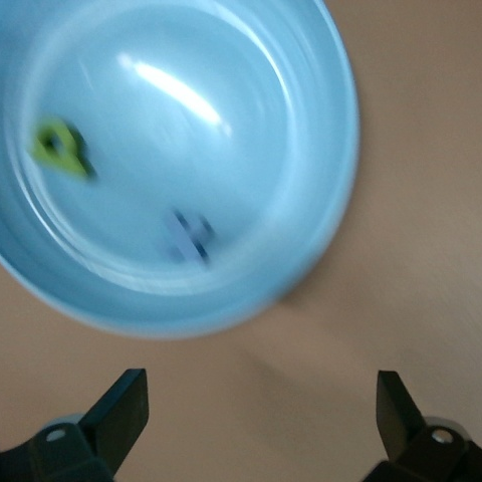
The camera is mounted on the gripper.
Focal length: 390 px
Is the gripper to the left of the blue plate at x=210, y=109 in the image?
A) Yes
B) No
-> B
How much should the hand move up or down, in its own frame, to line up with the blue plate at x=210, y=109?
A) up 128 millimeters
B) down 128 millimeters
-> A
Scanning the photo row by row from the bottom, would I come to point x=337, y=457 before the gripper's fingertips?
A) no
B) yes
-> B
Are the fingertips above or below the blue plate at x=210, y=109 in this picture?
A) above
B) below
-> B
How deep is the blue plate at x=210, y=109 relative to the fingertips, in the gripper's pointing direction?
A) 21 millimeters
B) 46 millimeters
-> B
